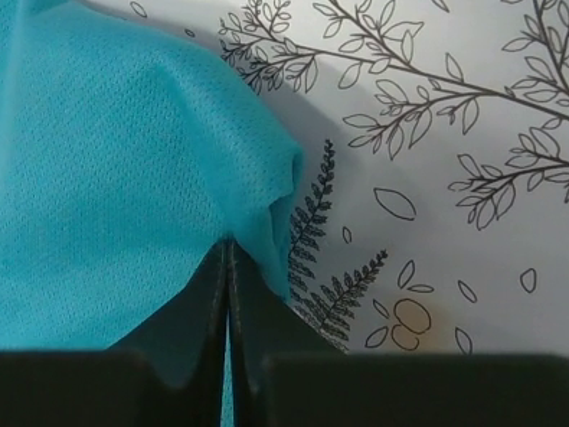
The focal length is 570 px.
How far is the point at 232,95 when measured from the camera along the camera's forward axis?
0.12 m

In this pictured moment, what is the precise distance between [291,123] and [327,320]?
5.1 centimetres

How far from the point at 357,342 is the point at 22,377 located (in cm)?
11.9

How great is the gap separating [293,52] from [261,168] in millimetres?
29

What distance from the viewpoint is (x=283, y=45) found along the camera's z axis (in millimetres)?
129

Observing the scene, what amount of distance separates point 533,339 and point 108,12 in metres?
0.14

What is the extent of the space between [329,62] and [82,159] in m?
0.07

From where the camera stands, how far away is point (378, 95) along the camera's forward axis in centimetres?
12.1

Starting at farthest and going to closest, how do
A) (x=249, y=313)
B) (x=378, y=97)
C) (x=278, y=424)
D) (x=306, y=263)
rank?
(x=306, y=263) > (x=378, y=97) > (x=249, y=313) > (x=278, y=424)

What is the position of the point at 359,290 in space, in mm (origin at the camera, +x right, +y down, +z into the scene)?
(18, 18, 139)

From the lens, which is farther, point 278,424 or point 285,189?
point 285,189

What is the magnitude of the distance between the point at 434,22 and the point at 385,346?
75 mm

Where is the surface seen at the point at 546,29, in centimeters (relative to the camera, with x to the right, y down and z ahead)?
(4.6, -3.2, 10.1)

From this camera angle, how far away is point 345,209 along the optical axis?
0.13 meters

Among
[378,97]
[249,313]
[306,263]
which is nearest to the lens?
[249,313]

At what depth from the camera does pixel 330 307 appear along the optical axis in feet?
0.48

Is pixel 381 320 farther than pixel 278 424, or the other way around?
pixel 381 320

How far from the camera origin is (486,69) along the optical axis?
10.8cm

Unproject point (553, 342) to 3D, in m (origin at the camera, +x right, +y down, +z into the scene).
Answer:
(0.053, 0.025, 0.118)

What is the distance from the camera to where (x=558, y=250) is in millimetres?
112

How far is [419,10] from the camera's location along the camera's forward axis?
0.364ft

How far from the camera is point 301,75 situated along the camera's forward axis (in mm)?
129

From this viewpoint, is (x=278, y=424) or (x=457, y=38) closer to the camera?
(x=278, y=424)
